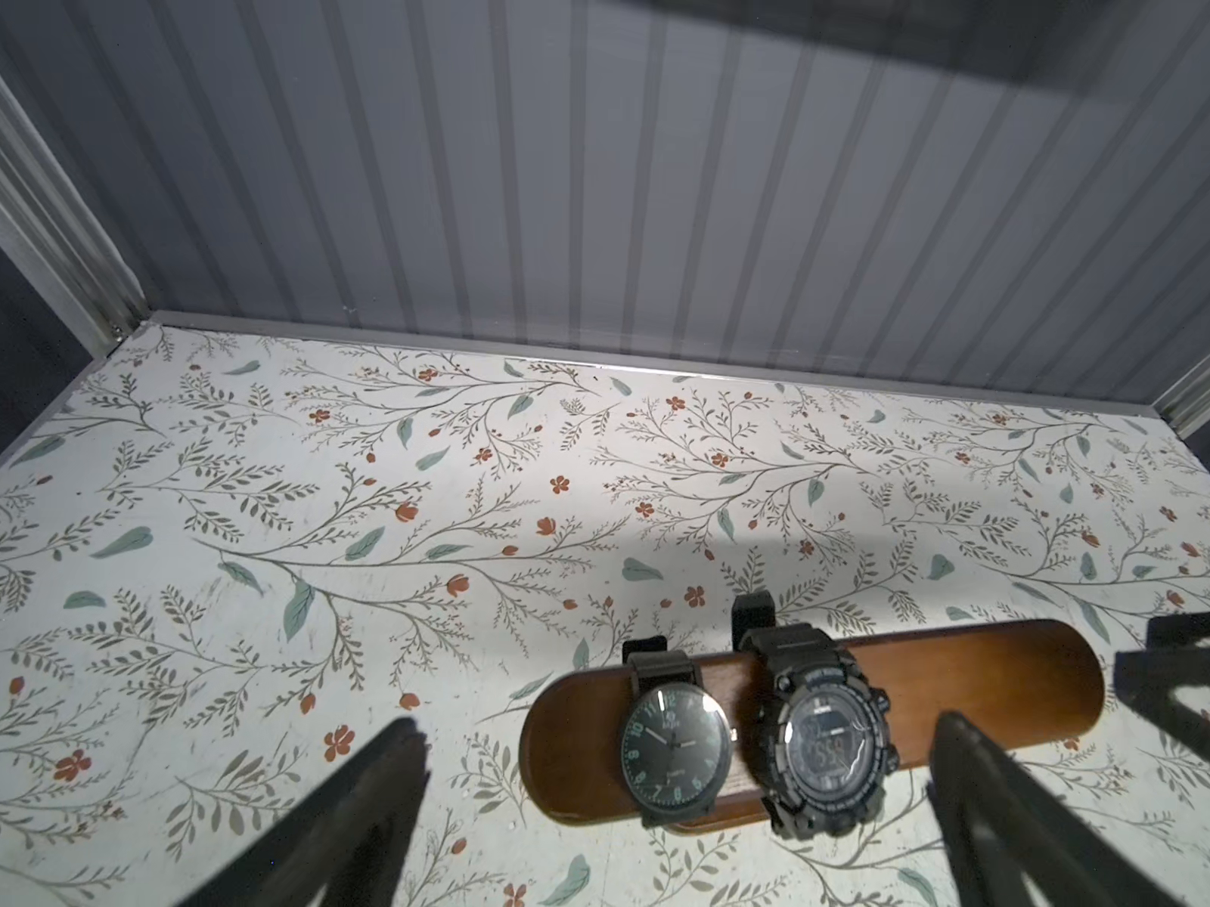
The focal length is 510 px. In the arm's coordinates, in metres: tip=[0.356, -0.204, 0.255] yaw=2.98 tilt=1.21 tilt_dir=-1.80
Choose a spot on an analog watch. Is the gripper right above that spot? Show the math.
Analog watch: at (675, 747)
Spot straight below the gripper: (617, 826)
Offset right in the picture ≈ 0.017 m
Offset up in the picture ≈ 0.019 m
Picture right, in the arm's axes = (cos(yaw), sin(yaw)) = (cos(2.98), sin(2.98)) = (-0.987, 0.161)
Picture up, in the arm's axes = (-sin(yaw), cos(yaw)) = (-0.161, -0.987)
Move = offset right * picture right + offset up * picture up = 0.017 * (-0.987, 0.161) + 0.019 * (-0.161, -0.987) = (-0.020, -0.016) m
Target = tip + move = (0.356, -0.204) + (-0.020, -0.016) = (0.336, -0.220) m
Distance to move = sqrt((-0.020)^2 + (-0.016)^2) = 0.026 m
Lined up (within 0.02 m)? 0.026 >= 0.02, so no
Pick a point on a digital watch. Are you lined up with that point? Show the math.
Digital watch: at (830, 747)
Spot straight below the gripper: (617, 826)
Offset right in the picture ≈ 0.070 m
Offset up in the picture ≈ 0.019 m
Picture right, in the arm's axes = (cos(yaw), sin(yaw)) = (cos(2.98), sin(2.98)) = (-0.987, 0.161)
Picture up, in the arm's axes = (-sin(yaw), cos(yaw)) = (-0.161, -0.987)
Move = offset right * picture right + offset up * picture up = 0.070 * (-0.987, 0.161) + 0.019 * (-0.161, -0.987) = (-0.072, -0.007) m
Target = tip + move = (0.356, -0.204) + (-0.072, -0.007) = (0.284, -0.211) m
Distance to move = sqrt((-0.072)^2 + (-0.007)^2) = 0.072 m
Lined up (within 0.02 m)? 0.072 >= 0.02, so no
